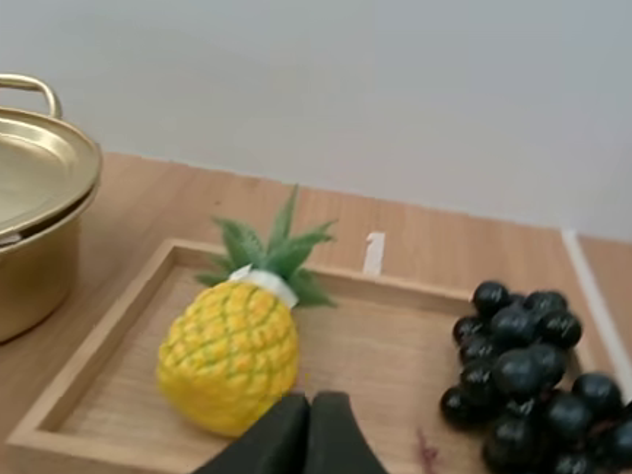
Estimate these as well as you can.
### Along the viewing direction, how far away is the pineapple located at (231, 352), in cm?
Approx. 23.1 centimeters

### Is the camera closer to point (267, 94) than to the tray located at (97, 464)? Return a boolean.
False

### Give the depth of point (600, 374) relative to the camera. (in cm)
Approx. 23.5 centimeters

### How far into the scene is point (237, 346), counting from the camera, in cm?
Approx. 23.2 centimeters

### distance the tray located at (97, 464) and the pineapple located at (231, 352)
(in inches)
Approx. 2.7 inches

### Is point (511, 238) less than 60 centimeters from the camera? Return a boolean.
True

